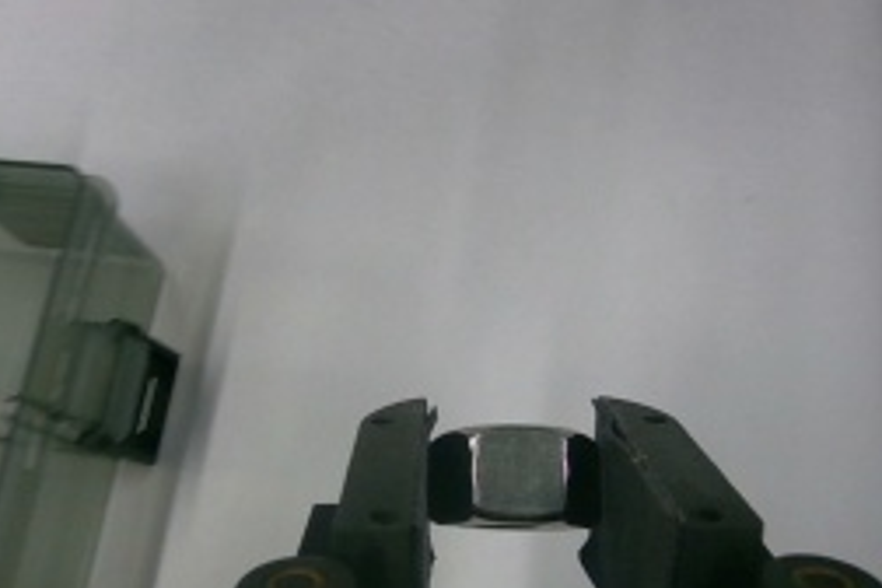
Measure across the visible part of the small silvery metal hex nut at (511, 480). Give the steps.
True size ~ 1.1 cm
Edge pixels: (511, 425), (511, 526)
Size in pixels = 526 - 425 = 101 px
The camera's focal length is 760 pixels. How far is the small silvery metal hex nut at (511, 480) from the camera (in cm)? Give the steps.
Depth = focal length * true size / size in pixels = 760 * 1.1 / 101 = 8.3 cm
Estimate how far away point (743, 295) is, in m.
0.177
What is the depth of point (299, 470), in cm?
17.3
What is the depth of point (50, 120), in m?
0.201
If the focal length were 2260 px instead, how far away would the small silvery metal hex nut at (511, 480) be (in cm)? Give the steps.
Depth = focal length * true size / size in pixels = 2260 * 1.1 / 101 = 24.6 cm
